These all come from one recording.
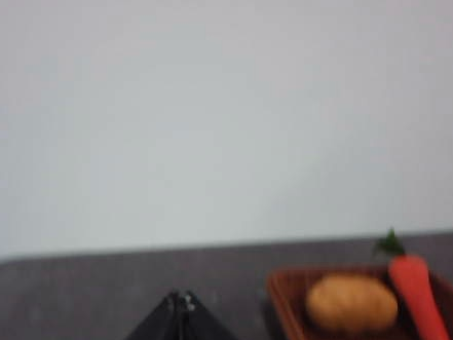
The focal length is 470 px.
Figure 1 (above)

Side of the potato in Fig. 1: right.
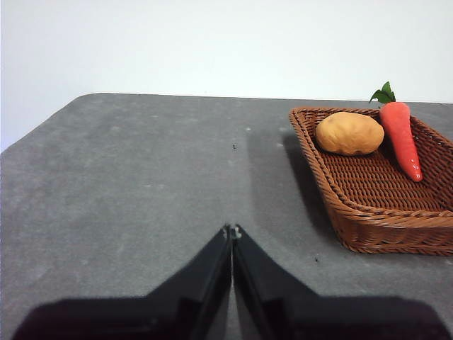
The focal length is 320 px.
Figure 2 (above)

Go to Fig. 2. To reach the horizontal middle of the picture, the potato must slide left.
